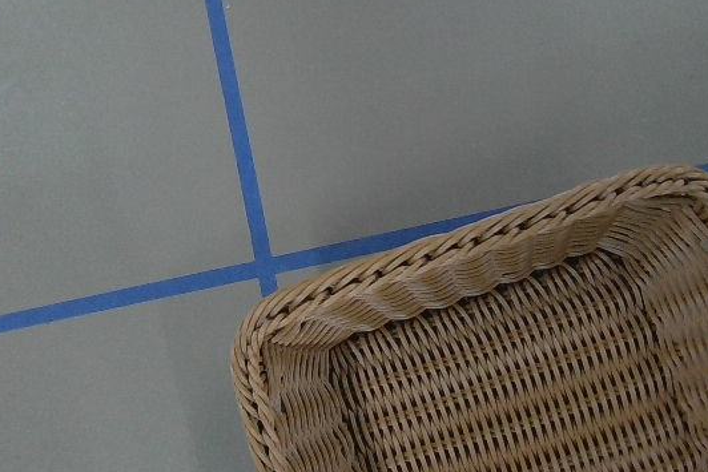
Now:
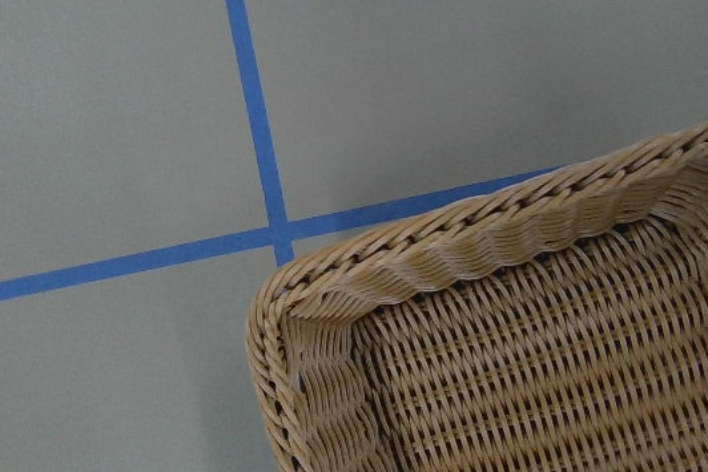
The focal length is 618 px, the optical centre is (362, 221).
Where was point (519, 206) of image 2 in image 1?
[474, 243]
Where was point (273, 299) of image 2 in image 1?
[256, 328]
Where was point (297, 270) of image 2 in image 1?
[277, 302]
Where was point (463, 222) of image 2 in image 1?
[425, 258]
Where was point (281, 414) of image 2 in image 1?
[263, 432]
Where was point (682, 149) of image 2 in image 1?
[615, 192]
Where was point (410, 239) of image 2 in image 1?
[378, 273]
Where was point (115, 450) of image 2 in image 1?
[112, 469]
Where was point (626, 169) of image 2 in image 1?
[567, 210]
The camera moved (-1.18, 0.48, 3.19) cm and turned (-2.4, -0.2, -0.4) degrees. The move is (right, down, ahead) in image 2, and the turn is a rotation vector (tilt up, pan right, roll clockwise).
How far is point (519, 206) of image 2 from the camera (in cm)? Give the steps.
Same point in image 1: (474, 243)
Lens distortion: small
With the camera's turn undone = (474, 243) rotated by (2.4, 0.2, 0.4) degrees = (476, 218)
Disparity in x = 476 - 519 = -43 px
Pixels from centre = 476 - 362 = 114 px
Depth = (focal length × move right - pixels from centre × move ahead) / disparity = (618 × (-1.18) - 114 × 3.19) / (-43) = (-729.24 - 363.66) / (-43) = -1092.9 / (-43) = 25.4 cm
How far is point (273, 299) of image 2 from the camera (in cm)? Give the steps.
Same point in image 1: (256, 328)
Lens distortion: small
With the camera's turn undone = (256, 328) rotated by (2.4, 0.2, 0.4) degrees = (258, 301)
Disparity in x = 258 - 273 = -15 px
Pixels from centre = 258 - 362 = -104 px
Depth = (focal length × move right - pixels from centre × move ahead) / disparity = (618 × (-1.18) - (-104) × 3.19) / (-15) = (-729.24 - (-331.76)) / (-15) = -397.48 / (-15) = 26.5 cm
